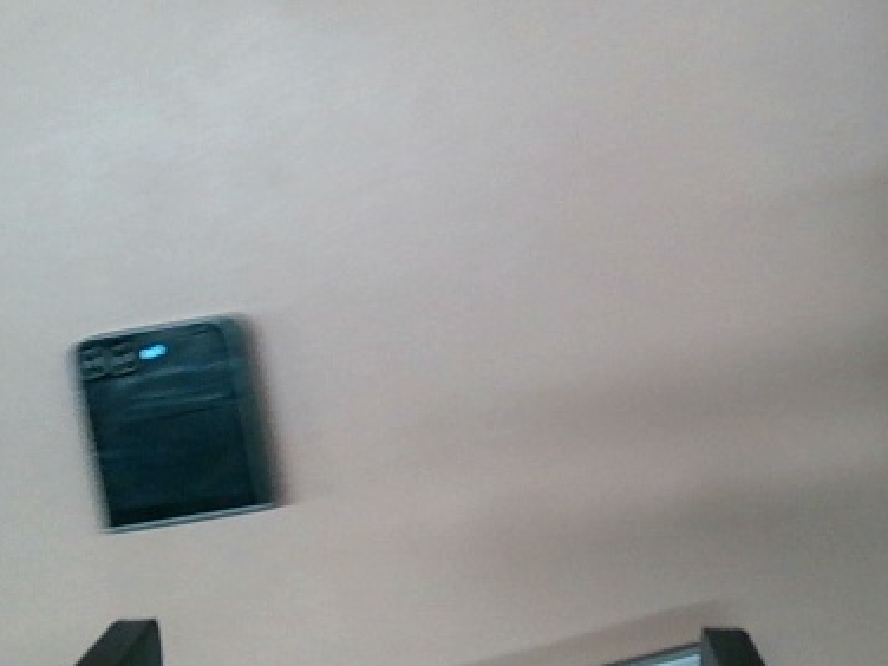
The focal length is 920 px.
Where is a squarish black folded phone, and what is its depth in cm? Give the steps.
Location: (175, 423)
Edges: (161, 327), (193, 518)
Apparent span = √((193 − 161)² + (518 − 327)²) = 194 px
True span ≈ 8.4 cm
Distance = focal length × true span / apparent span = 920 × 8.4 / 194 = 39.8 cm
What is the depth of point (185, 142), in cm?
38.3
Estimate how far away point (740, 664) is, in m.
0.135
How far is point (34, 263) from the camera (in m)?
0.389
